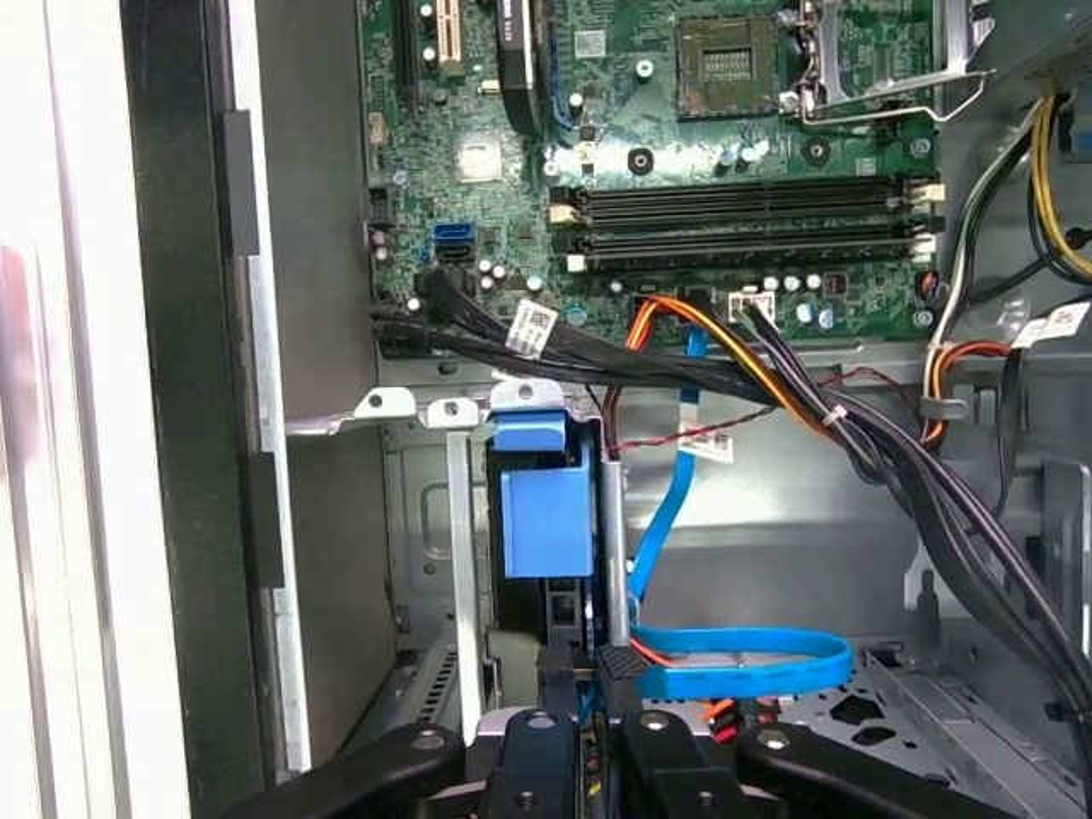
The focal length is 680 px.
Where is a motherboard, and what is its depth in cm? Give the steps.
Location: (582, 154)
Endpoints: (367, 170), (935, 170)
Apparent span = 935 - 367 = 568 px
Physical span ≈ 24.7 cm
Depth = focal length * physical span / apparent span = 680 * 24.7 / 568 = 29.6 cm
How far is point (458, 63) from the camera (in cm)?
28.6
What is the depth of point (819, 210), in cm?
28.7
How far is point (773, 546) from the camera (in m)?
0.322
